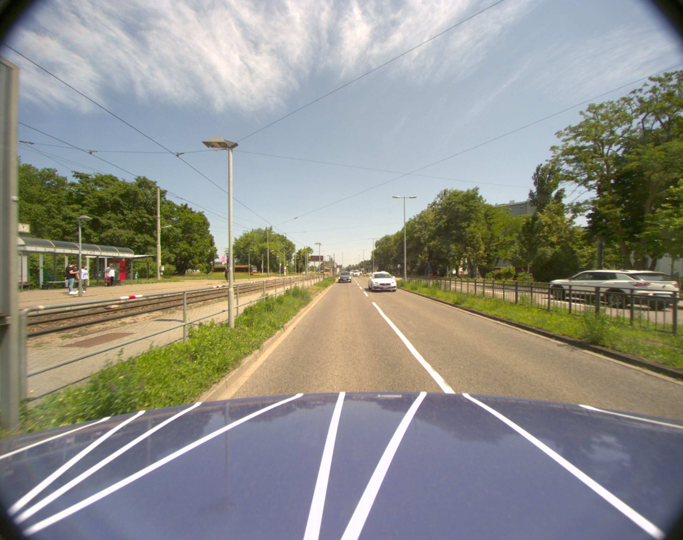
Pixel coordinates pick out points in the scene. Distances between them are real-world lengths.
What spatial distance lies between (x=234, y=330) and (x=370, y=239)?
4873 cm

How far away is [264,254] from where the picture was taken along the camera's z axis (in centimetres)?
7998

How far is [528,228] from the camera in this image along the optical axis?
73.8 feet

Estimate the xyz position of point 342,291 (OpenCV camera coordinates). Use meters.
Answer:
(-0.03, 1.55, 19.44)

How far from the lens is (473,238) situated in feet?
126

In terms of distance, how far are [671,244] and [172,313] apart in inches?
959

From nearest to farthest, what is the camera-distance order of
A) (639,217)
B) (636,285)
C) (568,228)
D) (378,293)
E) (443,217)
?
(636,285) < (378,293) < (639,217) < (568,228) < (443,217)

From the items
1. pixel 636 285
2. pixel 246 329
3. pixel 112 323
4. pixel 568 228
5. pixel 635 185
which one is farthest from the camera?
pixel 568 228

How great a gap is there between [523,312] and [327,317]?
6594mm

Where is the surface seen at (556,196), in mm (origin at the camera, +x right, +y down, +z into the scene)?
(57685, -20458, 64625)

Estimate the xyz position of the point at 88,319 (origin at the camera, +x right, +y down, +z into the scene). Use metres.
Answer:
(-2.64, 0.49, 2.50)

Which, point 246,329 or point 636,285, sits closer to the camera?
point 246,329

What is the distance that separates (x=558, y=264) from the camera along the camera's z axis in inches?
941

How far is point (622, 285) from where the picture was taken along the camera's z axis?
984 cm

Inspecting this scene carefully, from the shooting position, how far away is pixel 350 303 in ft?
39.9

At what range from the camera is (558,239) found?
32.9 m

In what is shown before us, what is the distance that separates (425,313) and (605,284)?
337 inches

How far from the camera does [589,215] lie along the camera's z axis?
22919mm

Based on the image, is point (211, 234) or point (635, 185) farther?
point (211, 234)

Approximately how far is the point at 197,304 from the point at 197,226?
45.6m

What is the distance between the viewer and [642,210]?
19.8m

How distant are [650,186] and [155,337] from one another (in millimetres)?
28959

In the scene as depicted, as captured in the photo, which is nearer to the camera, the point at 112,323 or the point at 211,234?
the point at 112,323
